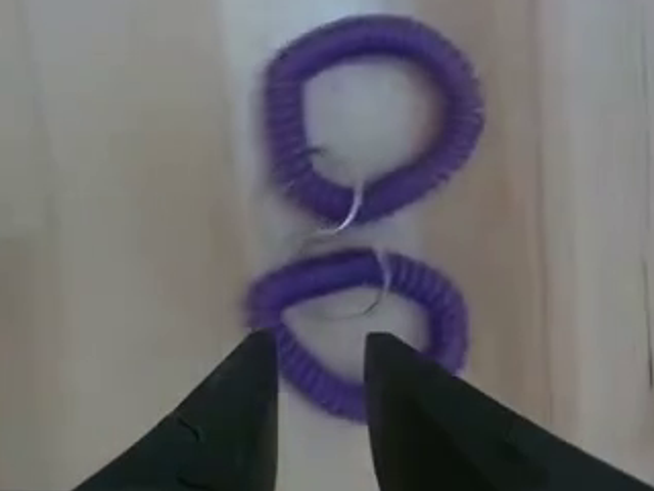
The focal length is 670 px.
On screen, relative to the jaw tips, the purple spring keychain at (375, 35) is higher.
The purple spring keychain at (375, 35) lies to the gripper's right.
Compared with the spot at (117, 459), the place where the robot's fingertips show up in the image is higher.
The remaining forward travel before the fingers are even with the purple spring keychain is 2.7 inches.
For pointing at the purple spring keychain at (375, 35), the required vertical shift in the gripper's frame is up.
